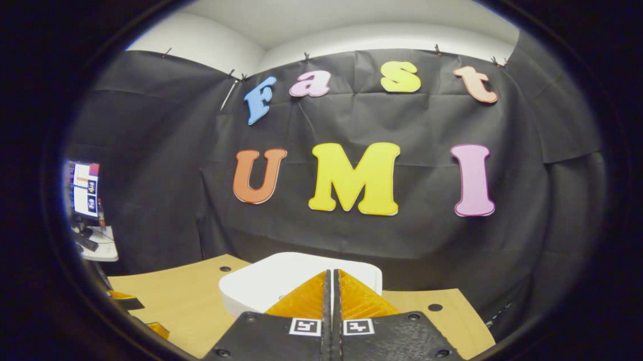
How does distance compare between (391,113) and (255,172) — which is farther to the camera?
(255,172)

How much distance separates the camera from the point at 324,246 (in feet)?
2.240

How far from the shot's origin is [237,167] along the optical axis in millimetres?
916

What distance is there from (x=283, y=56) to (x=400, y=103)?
1302 millimetres

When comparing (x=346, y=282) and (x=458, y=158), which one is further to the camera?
(x=458, y=158)

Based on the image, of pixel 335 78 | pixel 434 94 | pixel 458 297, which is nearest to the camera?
pixel 458 297

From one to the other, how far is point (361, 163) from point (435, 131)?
34.4 centimetres

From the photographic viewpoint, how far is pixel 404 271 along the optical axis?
0.550 m

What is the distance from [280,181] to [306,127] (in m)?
0.310

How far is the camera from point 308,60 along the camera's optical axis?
36.18 inches

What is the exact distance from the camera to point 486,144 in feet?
1.499

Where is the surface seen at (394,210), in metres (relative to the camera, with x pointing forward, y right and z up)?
(0.613, 0.264, -0.124)

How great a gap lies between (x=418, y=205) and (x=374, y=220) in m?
0.178

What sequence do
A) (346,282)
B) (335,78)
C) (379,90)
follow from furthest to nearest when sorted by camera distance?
(335,78), (379,90), (346,282)

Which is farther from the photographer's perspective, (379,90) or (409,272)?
(379,90)

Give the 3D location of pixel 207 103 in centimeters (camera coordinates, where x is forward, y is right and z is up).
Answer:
(97.7, -81.3, 62.2)

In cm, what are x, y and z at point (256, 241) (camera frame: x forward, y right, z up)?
(79.7, -32.1, -33.4)

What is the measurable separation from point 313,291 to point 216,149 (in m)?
1.162

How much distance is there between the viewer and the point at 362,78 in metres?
0.763

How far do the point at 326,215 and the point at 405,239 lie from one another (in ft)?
1.069

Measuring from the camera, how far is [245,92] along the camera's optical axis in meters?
1.069

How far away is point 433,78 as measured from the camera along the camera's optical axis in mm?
601

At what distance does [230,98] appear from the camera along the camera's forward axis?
109.4 cm
